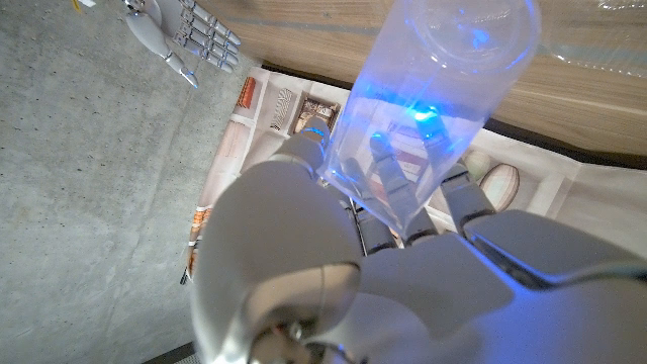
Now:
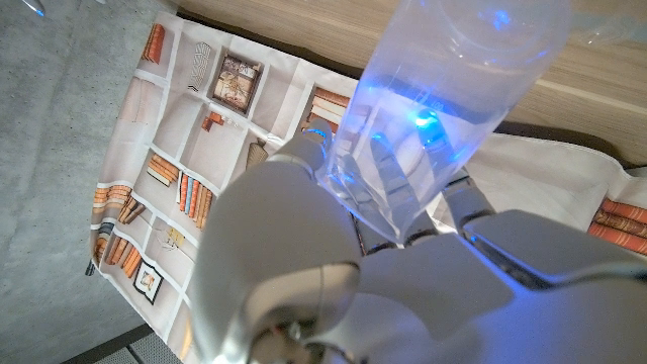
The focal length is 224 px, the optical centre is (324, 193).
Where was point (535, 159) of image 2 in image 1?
out of view
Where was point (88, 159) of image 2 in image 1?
[188, 186]
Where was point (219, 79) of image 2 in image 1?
[299, 119]
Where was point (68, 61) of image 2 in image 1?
[184, 111]
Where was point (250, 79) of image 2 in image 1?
[327, 117]
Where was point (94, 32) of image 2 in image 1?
[203, 88]
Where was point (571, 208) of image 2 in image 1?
out of view
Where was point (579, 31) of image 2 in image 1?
out of view
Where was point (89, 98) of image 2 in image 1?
[194, 138]
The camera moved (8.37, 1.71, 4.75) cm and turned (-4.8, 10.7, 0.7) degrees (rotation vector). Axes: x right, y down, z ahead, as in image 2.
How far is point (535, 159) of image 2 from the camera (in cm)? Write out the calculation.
In image 1: out of view, so can't triangulate
Depth ≈ 36.7 cm
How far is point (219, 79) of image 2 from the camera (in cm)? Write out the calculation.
In image 1: (299, 119)
Lens distortion: small, but non-square pixels can throw off triangulation
Depth ≈ 65.0 cm
